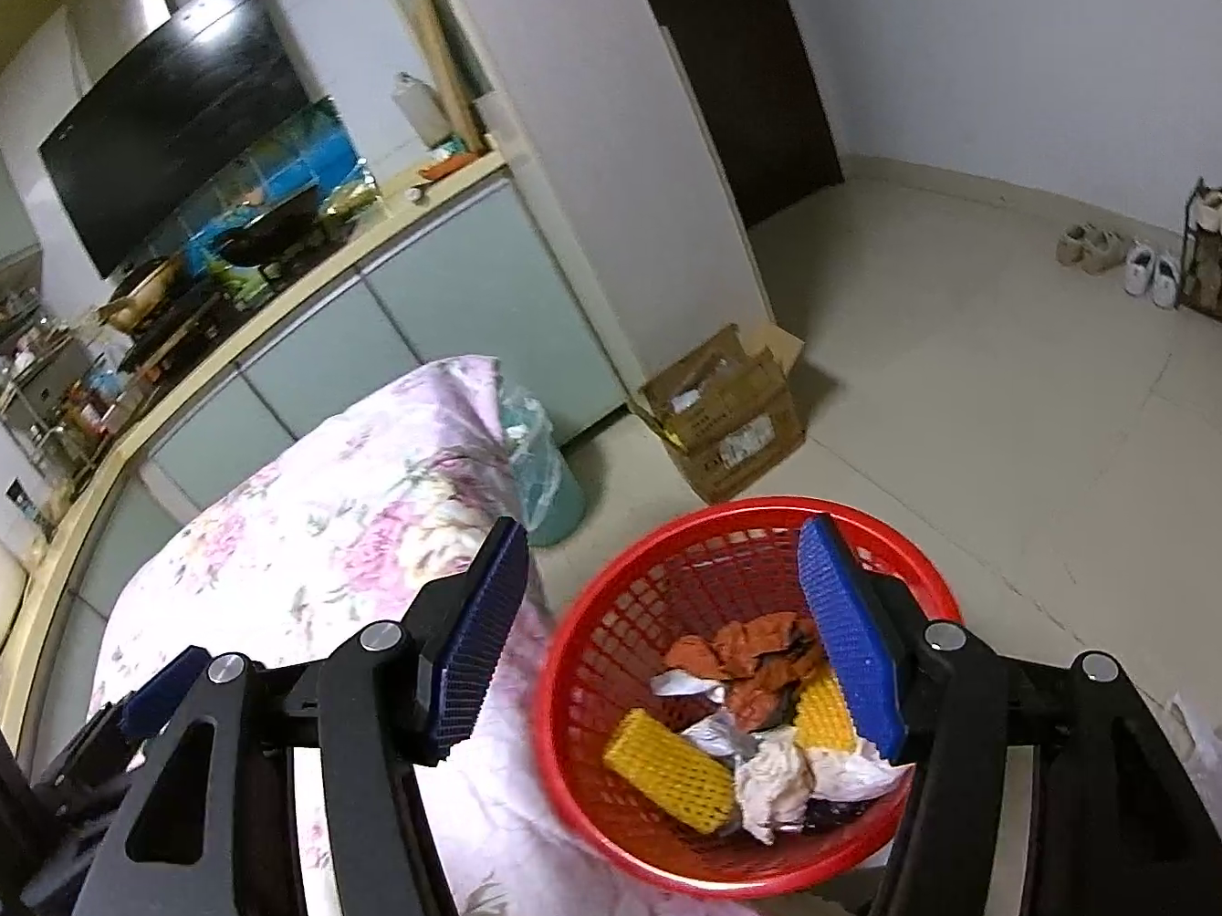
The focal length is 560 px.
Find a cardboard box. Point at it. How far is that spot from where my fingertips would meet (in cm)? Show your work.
Where the fingertips would meet: at (668, 545), depth ≈ 12.9 cm
Cardboard box: at (722, 411), depth ≈ 107.8 cm
Forward = object depth − fingertip depth = 107.8 − 12.9 = 94.9 cm
Right of the fingertips ≈ 11.1 cm
Down from the fingertips ≈ 0.3 cm
Total distance = √(forward² + right² + down²) = √(94.9² + 11.1² + 0.3²) = 95.5 cm
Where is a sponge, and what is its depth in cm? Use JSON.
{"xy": [646, 752], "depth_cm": 25.4}
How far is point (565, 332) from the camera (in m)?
1.331
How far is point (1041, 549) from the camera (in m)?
0.792
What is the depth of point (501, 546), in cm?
10.8
